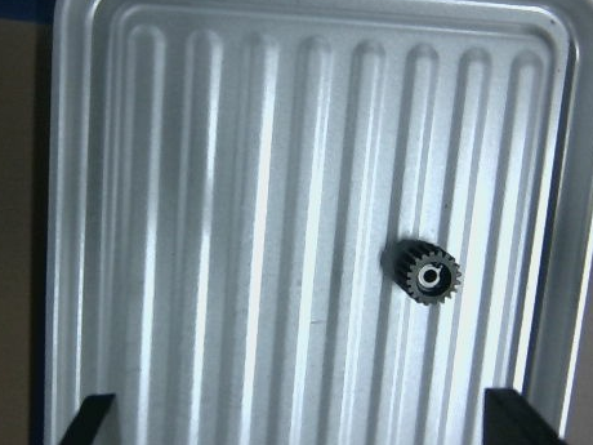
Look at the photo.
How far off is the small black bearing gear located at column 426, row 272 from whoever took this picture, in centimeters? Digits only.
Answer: 22.2
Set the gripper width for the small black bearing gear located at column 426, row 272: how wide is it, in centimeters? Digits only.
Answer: 2.3
